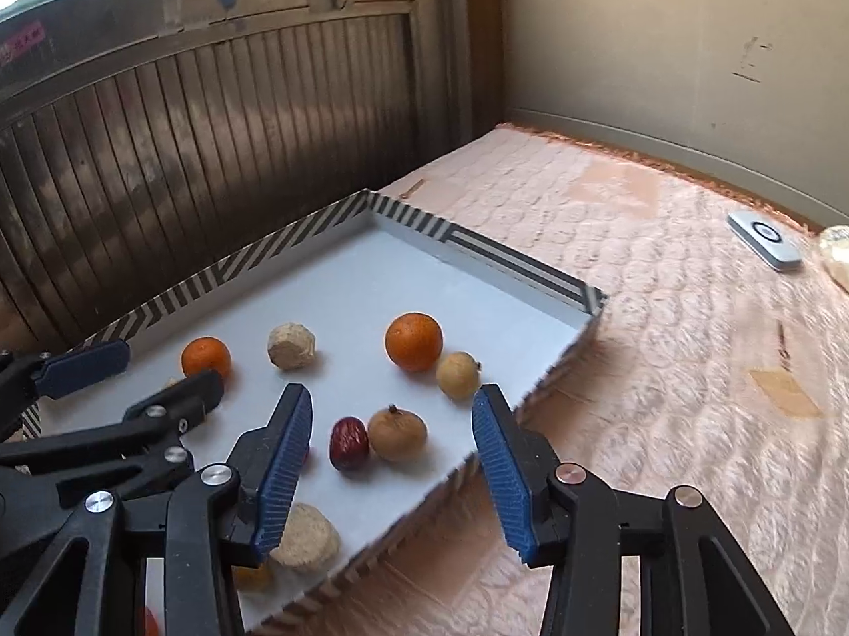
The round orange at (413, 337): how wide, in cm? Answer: About 3.2 cm
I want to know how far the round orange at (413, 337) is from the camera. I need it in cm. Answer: About 22.1 cm
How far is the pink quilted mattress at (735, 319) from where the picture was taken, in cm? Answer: About 23.3 cm
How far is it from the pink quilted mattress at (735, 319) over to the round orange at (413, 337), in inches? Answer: About 10.2 in
